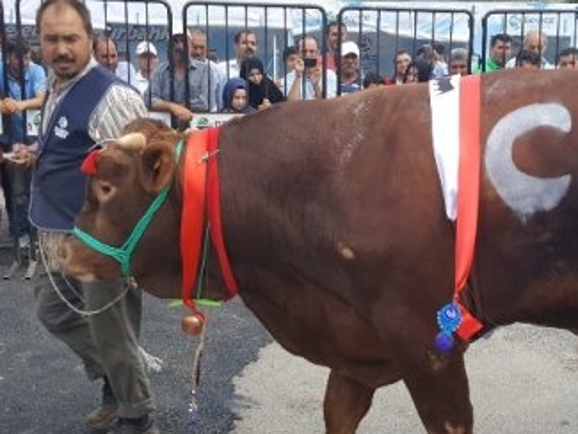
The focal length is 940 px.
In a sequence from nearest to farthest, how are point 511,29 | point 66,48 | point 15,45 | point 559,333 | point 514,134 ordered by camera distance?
point 514,134 < point 66,48 < point 559,333 < point 15,45 < point 511,29

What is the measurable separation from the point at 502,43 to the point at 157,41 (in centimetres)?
666

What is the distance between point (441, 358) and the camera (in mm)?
3196

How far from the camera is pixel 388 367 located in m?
3.55

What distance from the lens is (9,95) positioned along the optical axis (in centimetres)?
811

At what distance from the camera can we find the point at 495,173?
3.04 meters

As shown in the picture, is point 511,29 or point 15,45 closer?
point 15,45

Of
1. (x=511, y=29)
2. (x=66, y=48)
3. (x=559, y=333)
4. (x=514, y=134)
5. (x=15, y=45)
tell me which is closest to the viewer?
(x=514, y=134)

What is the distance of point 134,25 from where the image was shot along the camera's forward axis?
1275cm

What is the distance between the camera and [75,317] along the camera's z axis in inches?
175

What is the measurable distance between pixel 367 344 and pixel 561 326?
2.30 ft

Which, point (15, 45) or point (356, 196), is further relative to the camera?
point (15, 45)

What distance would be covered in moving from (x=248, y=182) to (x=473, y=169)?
87cm

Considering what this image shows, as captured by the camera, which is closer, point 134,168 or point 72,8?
point 134,168

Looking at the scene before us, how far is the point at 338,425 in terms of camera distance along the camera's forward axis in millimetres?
3815

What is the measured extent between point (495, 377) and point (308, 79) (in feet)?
15.4

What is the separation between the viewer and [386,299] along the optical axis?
3169 mm

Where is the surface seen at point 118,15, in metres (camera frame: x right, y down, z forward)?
(-2.54, -3.02, 14.45)

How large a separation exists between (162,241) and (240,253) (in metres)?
0.30

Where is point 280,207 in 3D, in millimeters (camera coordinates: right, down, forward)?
(-29, -35, 3408)

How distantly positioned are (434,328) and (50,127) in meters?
2.03

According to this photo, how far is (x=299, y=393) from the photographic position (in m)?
5.15

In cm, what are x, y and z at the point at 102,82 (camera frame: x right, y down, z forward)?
(-81, -58, 421)
